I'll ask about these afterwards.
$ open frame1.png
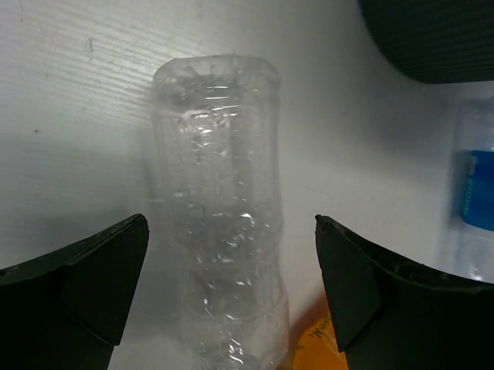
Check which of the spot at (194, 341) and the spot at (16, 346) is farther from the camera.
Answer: the spot at (194, 341)
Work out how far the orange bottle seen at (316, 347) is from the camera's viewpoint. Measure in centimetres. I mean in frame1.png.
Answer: approximately 20.5 cm
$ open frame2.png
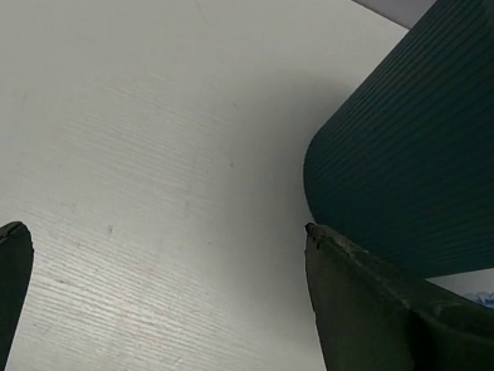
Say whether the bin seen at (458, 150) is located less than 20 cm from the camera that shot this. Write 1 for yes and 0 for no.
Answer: 0
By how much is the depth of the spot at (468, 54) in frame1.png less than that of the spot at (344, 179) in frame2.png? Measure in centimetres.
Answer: 20.8 cm
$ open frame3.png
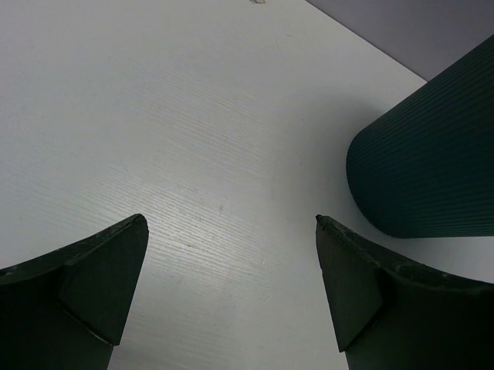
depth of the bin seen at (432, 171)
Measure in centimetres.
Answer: approximately 28.0 cm
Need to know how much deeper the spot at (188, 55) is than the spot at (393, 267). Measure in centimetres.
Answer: approximately 27.4 cm
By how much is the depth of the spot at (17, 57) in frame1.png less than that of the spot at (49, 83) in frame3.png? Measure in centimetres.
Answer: 14.5 cm
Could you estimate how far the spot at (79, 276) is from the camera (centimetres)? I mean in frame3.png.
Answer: approximately 8.9 cm
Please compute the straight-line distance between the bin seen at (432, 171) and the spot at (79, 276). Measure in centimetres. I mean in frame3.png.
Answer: approximately 29.9 cm
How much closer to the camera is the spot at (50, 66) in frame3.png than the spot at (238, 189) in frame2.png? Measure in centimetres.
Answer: 12.1 cm
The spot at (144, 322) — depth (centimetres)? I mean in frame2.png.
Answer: approximately 34.4 cm
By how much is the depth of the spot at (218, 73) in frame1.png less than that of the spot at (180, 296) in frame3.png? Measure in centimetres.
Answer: 10.4 cm
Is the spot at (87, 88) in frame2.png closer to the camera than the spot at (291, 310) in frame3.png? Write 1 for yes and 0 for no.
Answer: 0
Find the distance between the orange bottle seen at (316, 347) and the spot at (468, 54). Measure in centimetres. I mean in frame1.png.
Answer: approximately 20.9 cm
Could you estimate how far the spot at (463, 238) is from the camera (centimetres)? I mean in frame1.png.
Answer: approximately 28.5 cm
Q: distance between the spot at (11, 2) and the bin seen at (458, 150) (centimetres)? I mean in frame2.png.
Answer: approximately 35.9 cm
